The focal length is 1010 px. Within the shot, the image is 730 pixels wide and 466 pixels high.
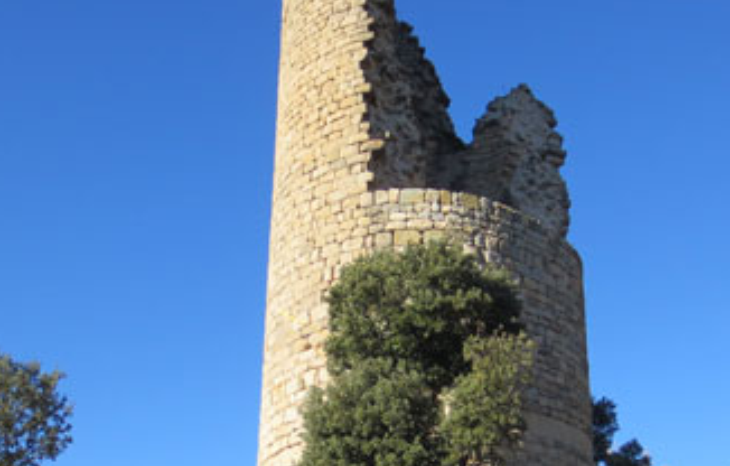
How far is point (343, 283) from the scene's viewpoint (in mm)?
12897

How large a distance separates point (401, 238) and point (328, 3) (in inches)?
167

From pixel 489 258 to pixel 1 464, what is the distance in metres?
6.76

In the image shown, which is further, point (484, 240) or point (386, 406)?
point (484, 240)

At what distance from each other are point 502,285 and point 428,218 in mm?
1575

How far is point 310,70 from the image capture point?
15.5 meters

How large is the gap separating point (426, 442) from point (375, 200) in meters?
4.01

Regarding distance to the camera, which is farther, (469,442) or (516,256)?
(516,256)

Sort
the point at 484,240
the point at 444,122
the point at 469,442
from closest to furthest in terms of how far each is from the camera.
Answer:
the point at 469,442 < the point at 484,240 < the point at 444,122

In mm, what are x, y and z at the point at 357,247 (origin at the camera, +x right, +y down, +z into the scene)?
(-94, 202, 13665)

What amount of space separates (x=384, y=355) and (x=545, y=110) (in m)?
7.00

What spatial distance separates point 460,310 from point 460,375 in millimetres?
789

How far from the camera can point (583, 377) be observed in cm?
1425

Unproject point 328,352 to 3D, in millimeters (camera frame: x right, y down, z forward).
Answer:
(-460, 1520, 12750)

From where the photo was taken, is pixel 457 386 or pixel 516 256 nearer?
pixel 457 386

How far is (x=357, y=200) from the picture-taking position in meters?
14.0

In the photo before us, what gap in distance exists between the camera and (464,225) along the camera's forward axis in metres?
13.7

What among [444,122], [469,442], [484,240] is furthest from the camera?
[444,122]

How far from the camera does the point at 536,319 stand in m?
13.7

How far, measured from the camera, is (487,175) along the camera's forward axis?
16.5m

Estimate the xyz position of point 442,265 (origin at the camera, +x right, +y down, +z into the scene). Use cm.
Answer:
(96, 40, 1240)

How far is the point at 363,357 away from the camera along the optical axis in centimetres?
1228

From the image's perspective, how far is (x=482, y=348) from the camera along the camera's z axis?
38.0ft
